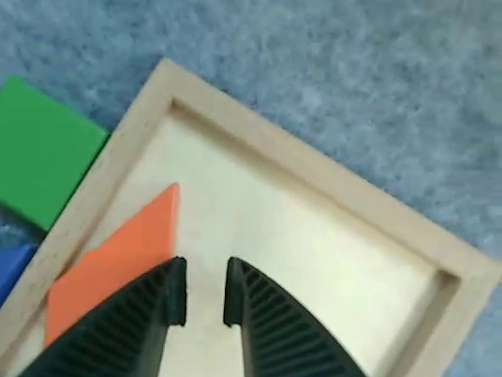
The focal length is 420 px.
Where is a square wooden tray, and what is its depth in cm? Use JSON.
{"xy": [396, 288], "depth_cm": 13.3}
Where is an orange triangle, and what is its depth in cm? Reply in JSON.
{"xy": [142, 244], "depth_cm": 12.6}
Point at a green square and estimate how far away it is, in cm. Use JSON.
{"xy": [32, 148], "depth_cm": 12.8}
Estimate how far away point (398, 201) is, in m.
0.129
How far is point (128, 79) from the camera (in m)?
0.138
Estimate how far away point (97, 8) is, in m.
0.140
